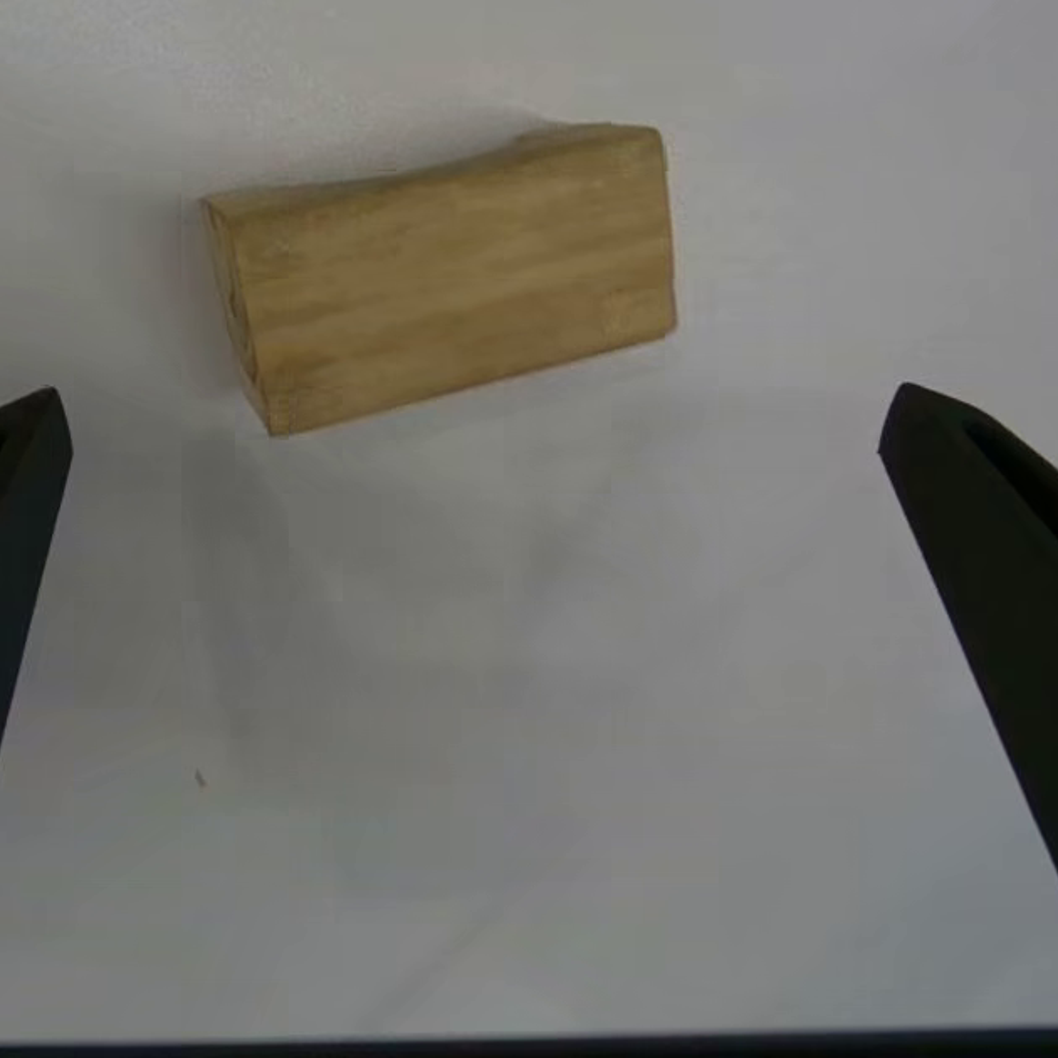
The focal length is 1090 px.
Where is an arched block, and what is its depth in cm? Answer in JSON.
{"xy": [445, 279], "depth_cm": 14.0}
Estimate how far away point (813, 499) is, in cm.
20.4
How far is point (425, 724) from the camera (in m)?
0.194
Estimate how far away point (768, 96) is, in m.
0.177
